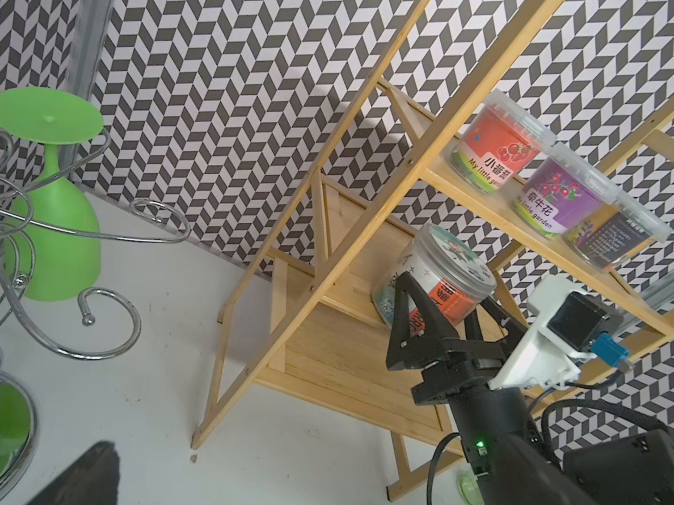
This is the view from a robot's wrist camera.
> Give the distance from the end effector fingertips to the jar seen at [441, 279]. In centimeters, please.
Around 29.0 centimeters.
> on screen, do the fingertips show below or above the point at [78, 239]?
Below.
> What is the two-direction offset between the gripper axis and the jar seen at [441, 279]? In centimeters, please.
Right by 13.9 centimeters and down by 10.6 centimeters.
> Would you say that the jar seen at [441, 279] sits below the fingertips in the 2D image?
No.
